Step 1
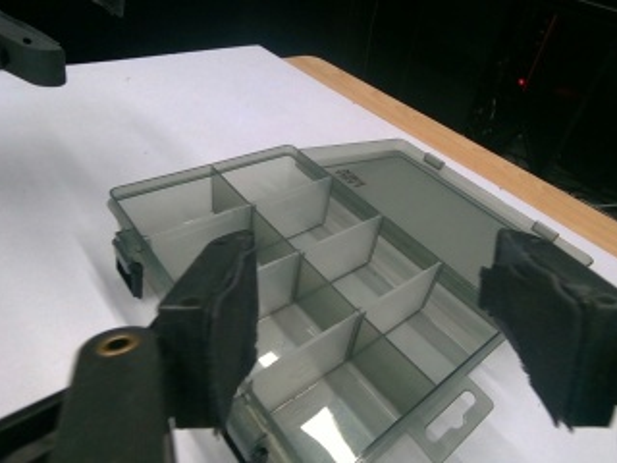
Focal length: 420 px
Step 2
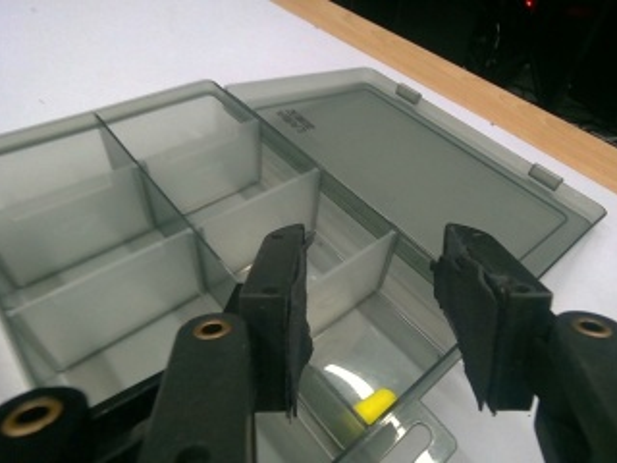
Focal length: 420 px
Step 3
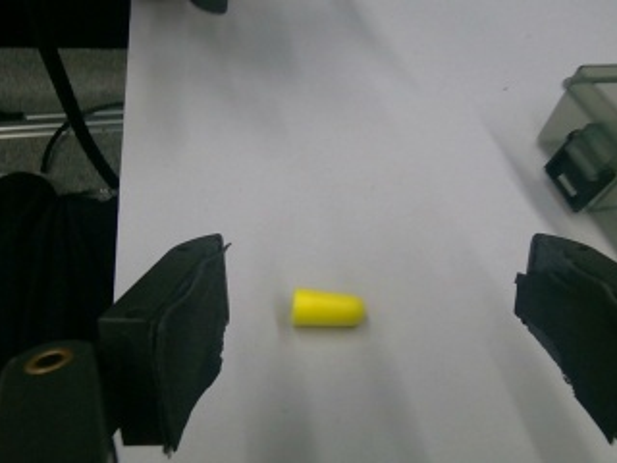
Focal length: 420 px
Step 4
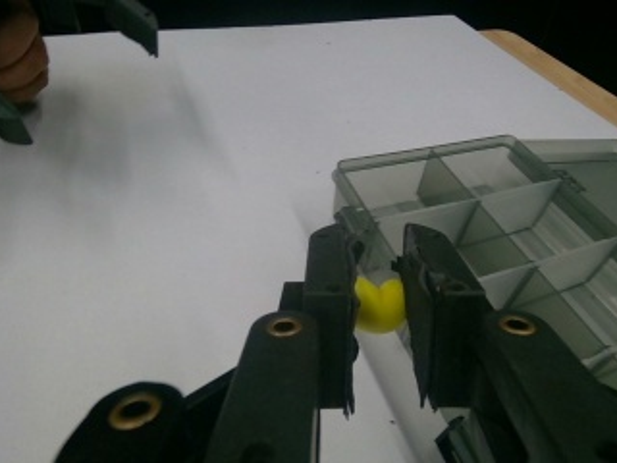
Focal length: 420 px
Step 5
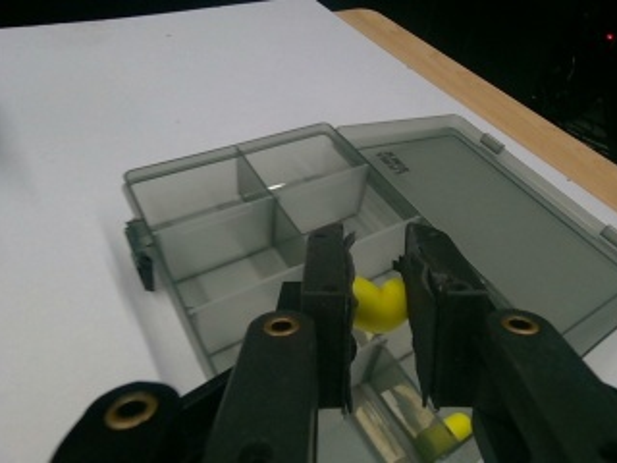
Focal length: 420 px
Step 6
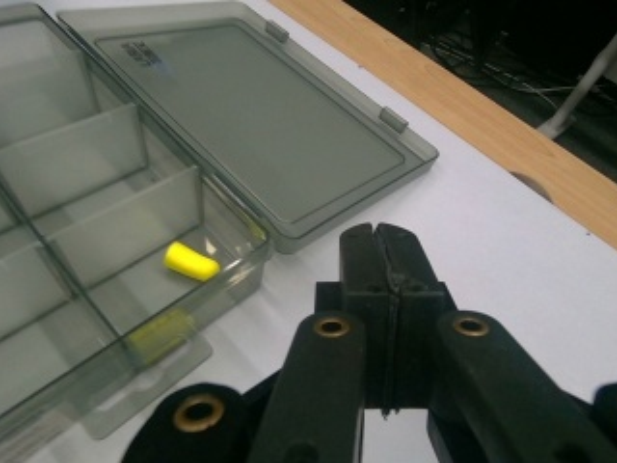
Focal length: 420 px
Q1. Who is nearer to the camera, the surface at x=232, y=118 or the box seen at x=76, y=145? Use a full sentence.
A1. Weighing the surface at x=232, y=118 against the box seen at x=76, y=145 for camera distance, the nearer is the box seen at x=76, y=145.

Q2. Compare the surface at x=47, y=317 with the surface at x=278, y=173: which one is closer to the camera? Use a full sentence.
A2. Of the two, the surface at x=47, y=317 and the surface at x=278, y=173, the one nearest the camera is the surface at x=47, y=317.

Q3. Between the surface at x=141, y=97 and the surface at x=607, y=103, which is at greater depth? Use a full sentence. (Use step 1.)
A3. Given the surface at x=141, y=97 and the surface at x=607, y=103, the farther one from the lens is the surface at x=607, y=103.

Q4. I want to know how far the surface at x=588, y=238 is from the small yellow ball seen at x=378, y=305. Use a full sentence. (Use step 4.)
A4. The actual distance between the surface at x=588, y=238 and the small yellow ball seen at x=378, y=305 is close to 20.0 centimeters.

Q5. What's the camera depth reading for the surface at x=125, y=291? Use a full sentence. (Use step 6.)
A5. Looking through the camera, the surface at x=125, y=291 is about 18.8 centimeters away.

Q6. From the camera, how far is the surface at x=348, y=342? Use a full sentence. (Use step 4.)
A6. Along the camera's viewing axis, the surface at x=348, y=342 is 7.6 centimeters out.

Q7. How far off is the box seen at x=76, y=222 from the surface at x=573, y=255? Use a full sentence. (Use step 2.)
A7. The Euclidean distance from the surface at x=573, y=255 to the box seen at x=76, y=222 measures 24.9 centimeters.

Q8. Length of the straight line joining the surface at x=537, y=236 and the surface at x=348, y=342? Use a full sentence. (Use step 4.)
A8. The distance separating the surface at x=537, y=236 and the surface at x=348, y=342 is roughly 23.7 centimeters.

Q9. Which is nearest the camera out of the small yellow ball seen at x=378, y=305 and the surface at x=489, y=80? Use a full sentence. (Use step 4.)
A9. Depth-wise, of the small yellow ball seen at x=378, y=305 and the surface at x=489, y=80, the nearer is the small yellow ball seen at x=378, y=305.

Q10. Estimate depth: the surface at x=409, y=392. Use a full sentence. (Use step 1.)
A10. The surface at x=409, y=392 appears at a camera distance of 18.6 centimeters.

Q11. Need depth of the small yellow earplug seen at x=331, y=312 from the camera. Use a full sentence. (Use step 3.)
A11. As far as I can tell, the small yellow earplug seen at x=331, y=312 is 13.8 centimeters from the camera.

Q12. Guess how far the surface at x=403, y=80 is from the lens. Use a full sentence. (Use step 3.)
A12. The distance from the camera to the surface at x=403, y=80 is 23.6 centimeters.

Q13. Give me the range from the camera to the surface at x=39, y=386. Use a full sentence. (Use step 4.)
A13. The estimated depth of the surface at x=39, y=386 from the camera is 18.6 centimeters.

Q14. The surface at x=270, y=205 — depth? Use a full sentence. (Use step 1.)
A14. The estimated depth of the surface at x=270, y=205 from the camera is 26.3 centimeters.

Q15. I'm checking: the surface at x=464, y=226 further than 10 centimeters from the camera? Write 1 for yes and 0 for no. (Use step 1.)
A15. 1

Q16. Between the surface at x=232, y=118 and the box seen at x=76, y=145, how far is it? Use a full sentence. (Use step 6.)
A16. The actual distance between the box seen at x=76, y=145 and the surface at x=232, y=118 is close to 9.2 centimeters.

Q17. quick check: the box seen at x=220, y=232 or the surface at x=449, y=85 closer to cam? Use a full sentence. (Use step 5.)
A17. Comparing how far the box seen at x=220, y=232 and the surface at x=449, y=85 are from the camera, the nearer is the box seen at x=220, y=232.

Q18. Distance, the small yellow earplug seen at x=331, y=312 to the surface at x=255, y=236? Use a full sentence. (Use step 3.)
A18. Taking depth into account, the small yellow earplug seen at x=331, y=312 and the surface at x=255, y=236 are 4.7 centimeters apart.

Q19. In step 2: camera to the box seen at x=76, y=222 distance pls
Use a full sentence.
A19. The box seen at x=76, y=222 lies at roughly 18.6 centimeters from the camera.

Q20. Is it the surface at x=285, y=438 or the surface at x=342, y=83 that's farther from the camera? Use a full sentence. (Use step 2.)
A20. Out of the surface at x=285, y=438 and the surface at x=342, y=83, the one further from the camera is the surface at x=342, y=83.

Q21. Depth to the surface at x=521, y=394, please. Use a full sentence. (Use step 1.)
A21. From the lens, the surface at x=521, y=394 is about 21.9 centimeters away.

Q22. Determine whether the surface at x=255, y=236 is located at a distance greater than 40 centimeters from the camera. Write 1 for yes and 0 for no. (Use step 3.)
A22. 0

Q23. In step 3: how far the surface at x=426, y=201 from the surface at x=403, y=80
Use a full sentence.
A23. The Euclidean distance from the surface at x=426, y=201 to the surface at x=403, y=80 measures 9.1 centimeters.

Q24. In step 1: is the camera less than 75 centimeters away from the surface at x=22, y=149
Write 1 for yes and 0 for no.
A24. 1

